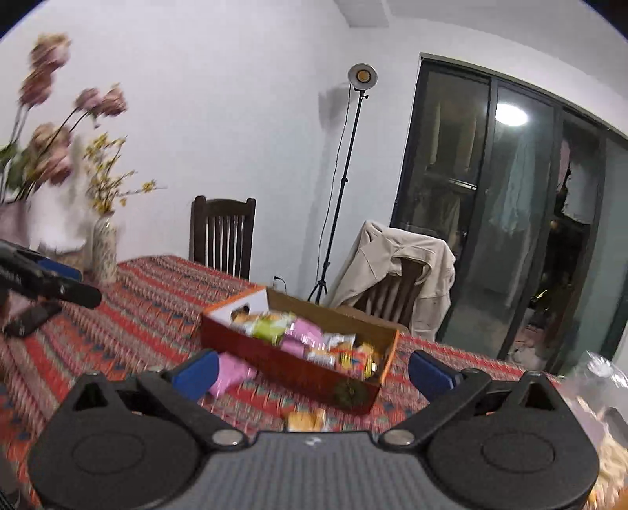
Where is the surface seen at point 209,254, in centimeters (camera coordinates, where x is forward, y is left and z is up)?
(116.5, 44.4, 12.3)

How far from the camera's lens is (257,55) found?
102.0 centimetres

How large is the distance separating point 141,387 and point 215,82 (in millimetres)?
1205

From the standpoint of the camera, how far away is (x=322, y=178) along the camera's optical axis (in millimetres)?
2037

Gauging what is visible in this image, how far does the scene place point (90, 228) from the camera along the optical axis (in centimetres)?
64.8

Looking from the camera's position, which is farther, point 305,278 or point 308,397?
point 305,278

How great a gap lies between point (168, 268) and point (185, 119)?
53.8 centimetres

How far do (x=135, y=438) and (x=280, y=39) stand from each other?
166.7 centimetres

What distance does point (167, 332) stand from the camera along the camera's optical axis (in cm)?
51.8

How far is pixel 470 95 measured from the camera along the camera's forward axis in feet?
5.331

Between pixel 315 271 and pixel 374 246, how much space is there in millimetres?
884

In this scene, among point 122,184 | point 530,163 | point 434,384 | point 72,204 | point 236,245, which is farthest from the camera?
point 530,163

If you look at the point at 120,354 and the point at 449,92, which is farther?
the point at 449,92

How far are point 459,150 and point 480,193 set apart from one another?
1.194 ft

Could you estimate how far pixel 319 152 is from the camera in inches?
77.01

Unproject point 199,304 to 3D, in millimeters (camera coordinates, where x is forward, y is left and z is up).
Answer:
(666, 279, -51)

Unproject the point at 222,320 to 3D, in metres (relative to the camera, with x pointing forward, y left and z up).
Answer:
(0.538, 0.178, -0.071)

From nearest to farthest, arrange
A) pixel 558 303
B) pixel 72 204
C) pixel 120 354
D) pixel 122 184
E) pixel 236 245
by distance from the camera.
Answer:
pixel 120 354, pixel 72 204, pixel 122 184, pixel 236 245, pixel 558 303

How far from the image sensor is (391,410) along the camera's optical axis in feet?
1.428

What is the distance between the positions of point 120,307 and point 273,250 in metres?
1.269

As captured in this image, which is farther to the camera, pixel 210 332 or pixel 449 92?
pixel 449 92

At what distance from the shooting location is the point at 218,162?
109.5 cm

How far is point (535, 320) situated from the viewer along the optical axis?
7.290 feet
